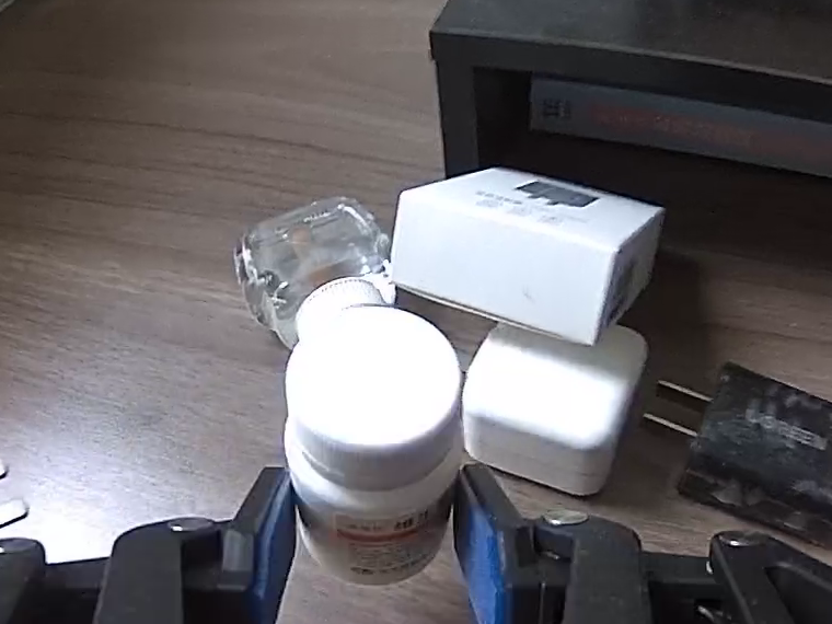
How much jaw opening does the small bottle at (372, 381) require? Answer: 2.6 cm.
